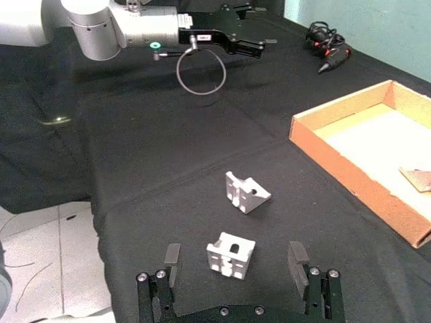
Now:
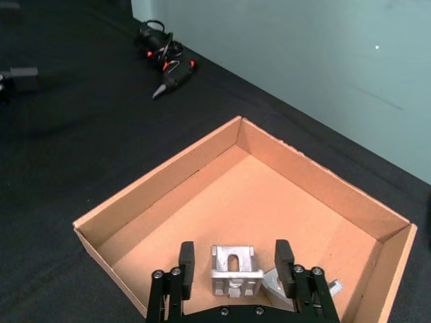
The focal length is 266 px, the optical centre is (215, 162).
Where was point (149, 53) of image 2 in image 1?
[317, 43]
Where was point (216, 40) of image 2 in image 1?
[357, 42]
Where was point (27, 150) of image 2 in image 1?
[246, 93]
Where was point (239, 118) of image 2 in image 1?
[390, 81]
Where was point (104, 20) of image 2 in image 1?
[275, 25]
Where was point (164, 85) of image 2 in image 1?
[327, 64]
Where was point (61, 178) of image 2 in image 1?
[268, 107]
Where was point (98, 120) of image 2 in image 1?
[283, 82]
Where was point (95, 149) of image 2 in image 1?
[285, 96]
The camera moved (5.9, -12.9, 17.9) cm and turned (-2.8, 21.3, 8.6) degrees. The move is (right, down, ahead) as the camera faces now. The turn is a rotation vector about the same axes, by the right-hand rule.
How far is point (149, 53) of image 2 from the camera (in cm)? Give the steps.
In image 1: (317, 43)
Lens distortion: small
Without the rotation = (317, 43) rotated by (2.8, -21.3, -8.6) degrees = (196, 28)
Parallax in x = 196 - 149 = 47 px
Pixels from centre = 196 - 215 = -19 px
Depth = (focal length × move right - pixels from centre × move ahead) / parallax = (266 × 5.9 - (-19) × 17.9) / 47 = (1569.4 - (-340.1)) / 47 = 1909.5 / 47 = 40.6 cm
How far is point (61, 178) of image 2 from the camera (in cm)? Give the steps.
In image 1: (268, 107)
Lens distortion: small
Without the rotation = (268, 107) rotated by (2.8, -21.3, -8.6) degrees = (158, 93)
Parallax in x = 158 - 61 = 97 px
Pixels from centre = 158 - 215 = -57 px
Depth = (focal length × move right - pixels from centre × move ahead) / parallax = (266 × 5.9 - (-57) × 17.9) / 97 = (1569.4 - (-1020.3)) / 97 = 2589.7 / 97 = 26.7 cm
